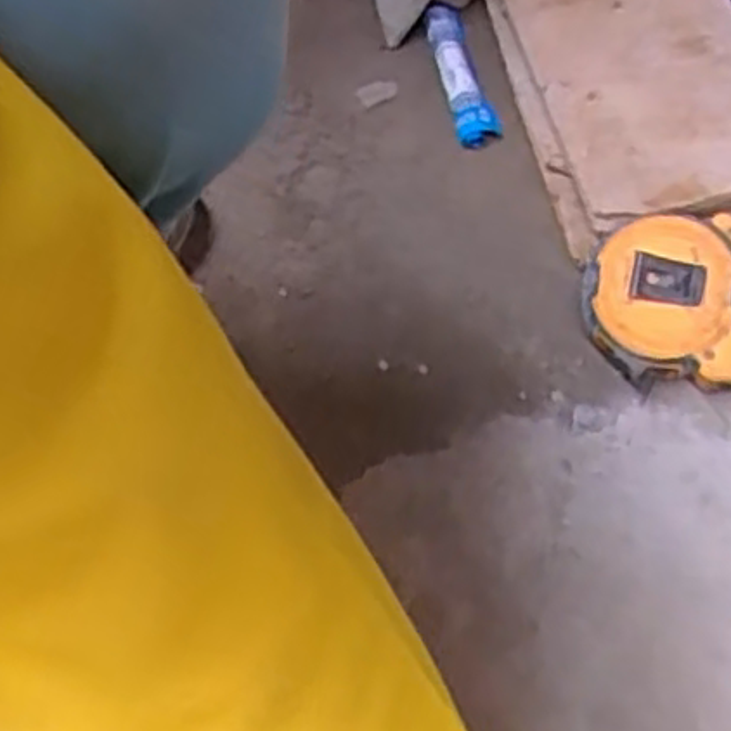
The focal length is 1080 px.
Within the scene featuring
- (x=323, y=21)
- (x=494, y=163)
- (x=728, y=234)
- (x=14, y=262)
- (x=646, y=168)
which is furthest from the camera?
(x=323, y=21)

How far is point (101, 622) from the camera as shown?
201 millimetres

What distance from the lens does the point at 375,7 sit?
0.64 meters

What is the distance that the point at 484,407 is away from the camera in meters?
0.52

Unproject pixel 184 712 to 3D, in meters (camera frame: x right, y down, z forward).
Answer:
(-0.033, 0.065, 0.210)

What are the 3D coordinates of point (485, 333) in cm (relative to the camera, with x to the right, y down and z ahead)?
(6.1, -1.6, 54.2)

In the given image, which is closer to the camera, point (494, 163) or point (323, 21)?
point (494, 163)

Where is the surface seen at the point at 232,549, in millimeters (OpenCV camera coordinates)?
(-23, 32, 194)

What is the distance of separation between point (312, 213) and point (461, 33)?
144mm

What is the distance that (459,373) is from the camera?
535 mm

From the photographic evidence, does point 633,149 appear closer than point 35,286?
No

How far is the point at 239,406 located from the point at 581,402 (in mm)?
340

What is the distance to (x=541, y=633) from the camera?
47.0cm

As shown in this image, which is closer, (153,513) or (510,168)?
(153,513)

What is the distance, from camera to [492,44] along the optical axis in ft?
2.04

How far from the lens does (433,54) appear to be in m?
0.62

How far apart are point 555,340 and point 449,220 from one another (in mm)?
97

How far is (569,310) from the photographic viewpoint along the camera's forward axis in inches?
21.04

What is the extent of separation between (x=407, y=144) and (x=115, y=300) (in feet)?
1.47

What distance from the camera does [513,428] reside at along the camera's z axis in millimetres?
514

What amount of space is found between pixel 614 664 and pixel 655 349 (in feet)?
0.46

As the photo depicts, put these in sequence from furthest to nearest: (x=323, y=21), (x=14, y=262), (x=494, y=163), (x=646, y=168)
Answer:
(x=323, y=21), (x=494, y=163), (x=646, y=168), (x=14, y=262)

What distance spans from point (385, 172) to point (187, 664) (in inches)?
17.01
